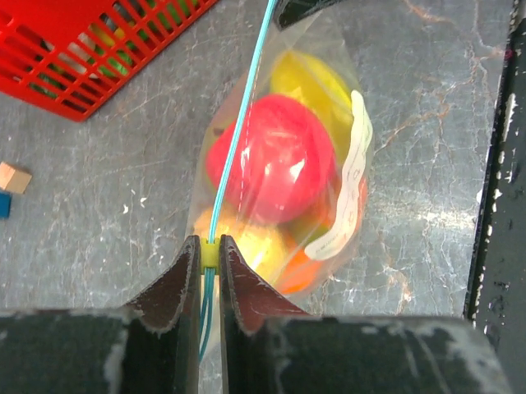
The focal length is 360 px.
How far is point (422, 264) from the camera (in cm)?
31.4
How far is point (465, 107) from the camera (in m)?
0.330
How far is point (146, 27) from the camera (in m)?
0.399
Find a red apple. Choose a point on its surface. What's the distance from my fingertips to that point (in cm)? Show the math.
Where the fingertips would meet: at (210, 242), depth ≈ 14.9 cm
Red apple: at (283, 168), depth ≈ 20.5 cm
Forward = object depth - fingertip depth = 20.5 - 14.9 = 5.6 cm
Right of the fingertips ≈ 4.1 cm
Down from the fingertips ≈ -3.6 cm
Total distance = √(forward² + right² + down²) = √(5.6² + 4.1² + (-3.6)²) = 7.8 cm
